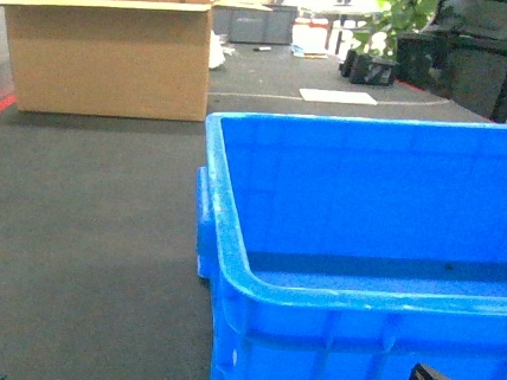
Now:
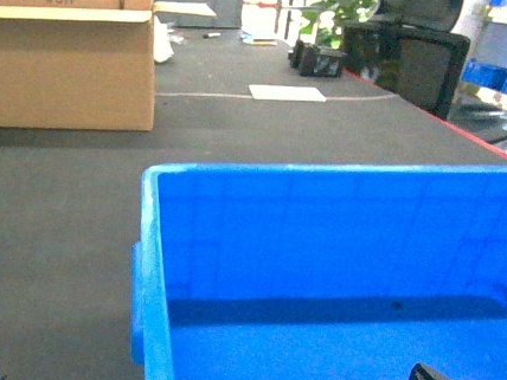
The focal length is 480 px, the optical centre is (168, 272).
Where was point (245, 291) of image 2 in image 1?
[296, 245]
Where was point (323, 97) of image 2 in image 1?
[375, 101]
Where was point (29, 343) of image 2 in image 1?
[88, 278]
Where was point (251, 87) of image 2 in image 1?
[302, 90]
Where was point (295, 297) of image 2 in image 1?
[345, 254]
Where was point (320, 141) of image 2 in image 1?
hidden
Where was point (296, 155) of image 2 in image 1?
hidden
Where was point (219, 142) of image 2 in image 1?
hidden
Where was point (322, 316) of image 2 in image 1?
[372, 271]
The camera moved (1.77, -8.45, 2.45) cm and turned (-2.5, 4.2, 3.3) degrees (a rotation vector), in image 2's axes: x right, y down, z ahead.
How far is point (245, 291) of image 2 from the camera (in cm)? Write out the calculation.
In image 1: (296, 245)
Lens distortion: small
Corrected for the turn = (296, 245) rotated by (2.5, -4.2, -3.3) degrees = (257, 218)
Shift in y = 218 - 291 = -73 px
Pixels from centre = 218 - 272 = -54 px
Depth = (focal length · move down - pixels from centre · move ahead) / shift = (480 · (-8.45) - (-54) · 2.45) / (-73) = (-4056 - (-132.3)) / (-73) = -3923.7 / (-73) = 53.7 cm
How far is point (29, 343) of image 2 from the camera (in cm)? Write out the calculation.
In image 1: (88, 278)
Lens distortion: small
Corrected for the turn = (88, 278) rotated by (2.5, -4.2, -3.3) degrees = (51, 263)
Shift in y = 263 - 343 = -80 px
Pixels from centre = 263 - 272 = -9 px
Depth = (focal length · move down - pixels from centre · move ahead) / shift = (480 · (-8.45) - (-9) · 2.45) / (-80) = (-4056 - (-22.05)) / (-80) = -4033.95 / (-80) = 50.4 cm
